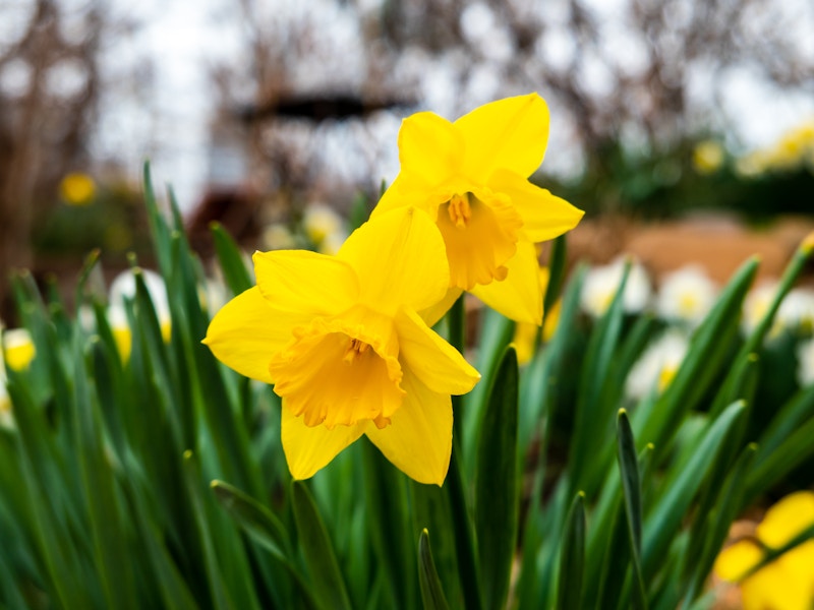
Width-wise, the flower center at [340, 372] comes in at 3.8 cm.
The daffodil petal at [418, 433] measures 2.6 cm across.
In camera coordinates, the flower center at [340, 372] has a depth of 37.5 cm.
